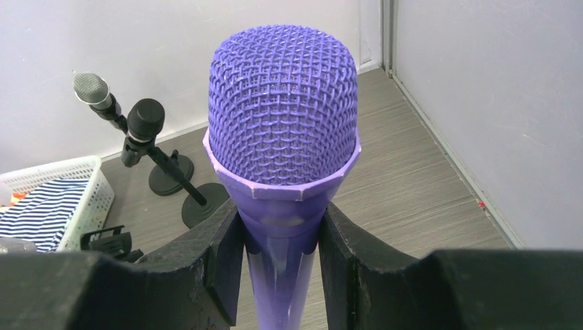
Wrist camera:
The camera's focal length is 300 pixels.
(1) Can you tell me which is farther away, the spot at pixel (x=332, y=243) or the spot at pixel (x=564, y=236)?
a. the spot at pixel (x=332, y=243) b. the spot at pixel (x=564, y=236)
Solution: b. the spot at pixel (x=564, y=236)
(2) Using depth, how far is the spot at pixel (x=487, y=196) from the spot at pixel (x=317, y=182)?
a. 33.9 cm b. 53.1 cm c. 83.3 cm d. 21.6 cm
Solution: b. 53.1 cm
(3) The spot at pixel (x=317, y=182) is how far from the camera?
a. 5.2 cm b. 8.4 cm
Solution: b. 8.4 cm
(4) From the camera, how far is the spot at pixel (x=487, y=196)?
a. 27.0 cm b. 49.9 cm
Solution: b. 49.9 cm
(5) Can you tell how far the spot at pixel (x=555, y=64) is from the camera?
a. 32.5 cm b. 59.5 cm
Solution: a. 32.5 cm
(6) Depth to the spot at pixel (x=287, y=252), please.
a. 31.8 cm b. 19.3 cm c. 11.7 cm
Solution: c. 11.7 cm
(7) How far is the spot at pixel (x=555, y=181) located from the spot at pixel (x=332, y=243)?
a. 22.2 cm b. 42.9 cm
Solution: b. 42.9 cm
